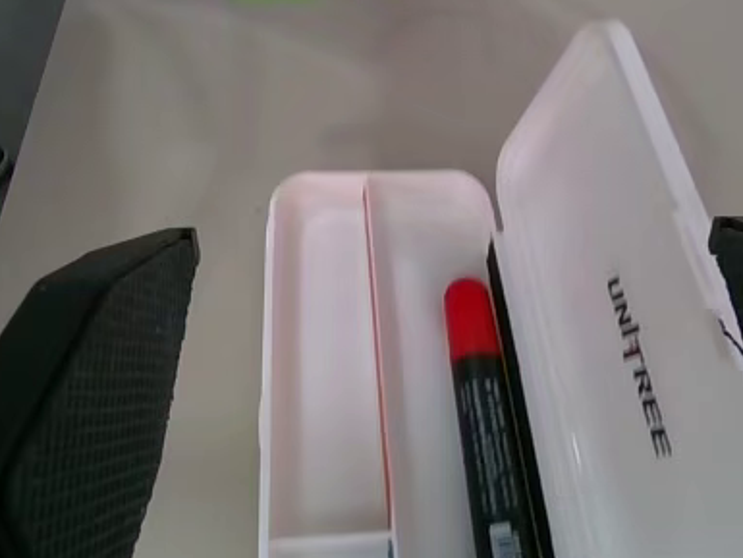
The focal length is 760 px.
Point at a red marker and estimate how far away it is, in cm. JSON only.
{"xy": [485, 454], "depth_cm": 23.2}
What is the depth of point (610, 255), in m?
0.223
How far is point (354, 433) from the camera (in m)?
0.247
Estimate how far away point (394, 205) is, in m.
0.301
